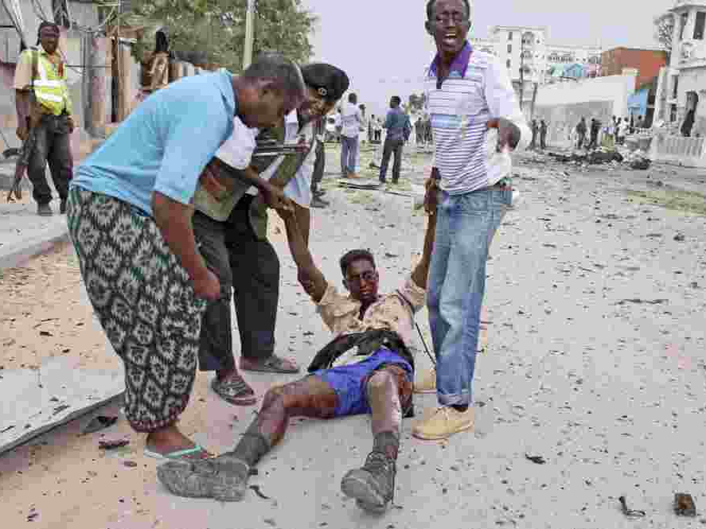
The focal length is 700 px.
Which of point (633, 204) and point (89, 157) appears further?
point (633, 204)

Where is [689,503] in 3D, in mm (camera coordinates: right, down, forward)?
(1259, 893, 2599)

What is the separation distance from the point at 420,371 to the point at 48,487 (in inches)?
78.5

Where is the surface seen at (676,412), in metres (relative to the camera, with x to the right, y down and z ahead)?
(1.61, 0.74, 3.46)

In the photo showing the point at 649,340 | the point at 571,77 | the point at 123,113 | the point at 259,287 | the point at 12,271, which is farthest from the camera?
the point at 571,77

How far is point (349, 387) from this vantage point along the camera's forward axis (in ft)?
10.3

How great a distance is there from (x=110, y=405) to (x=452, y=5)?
7.63 ft

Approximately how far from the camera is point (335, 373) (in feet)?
10.5

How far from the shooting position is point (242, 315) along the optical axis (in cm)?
373

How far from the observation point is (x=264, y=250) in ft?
12.0

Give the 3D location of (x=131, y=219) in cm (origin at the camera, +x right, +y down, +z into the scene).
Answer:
(-75, -15, 240)

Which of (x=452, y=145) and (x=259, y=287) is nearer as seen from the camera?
(x=452, y=145)

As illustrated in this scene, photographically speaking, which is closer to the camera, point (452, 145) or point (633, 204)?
point (452, 145)

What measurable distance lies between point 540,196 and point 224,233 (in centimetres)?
1064

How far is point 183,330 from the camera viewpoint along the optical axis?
2.54m

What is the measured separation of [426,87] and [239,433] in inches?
69.1

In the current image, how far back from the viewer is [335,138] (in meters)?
30.2

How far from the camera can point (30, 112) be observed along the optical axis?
22.2 feet

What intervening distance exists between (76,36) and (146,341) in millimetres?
14040

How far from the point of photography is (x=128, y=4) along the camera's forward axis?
17.0m

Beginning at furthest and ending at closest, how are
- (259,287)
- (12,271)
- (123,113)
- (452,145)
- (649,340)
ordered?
(123,113) > (12,271) > (649,340) > (259,287) > (452,145)

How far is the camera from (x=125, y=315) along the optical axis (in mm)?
2518

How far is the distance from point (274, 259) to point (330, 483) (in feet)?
4.42
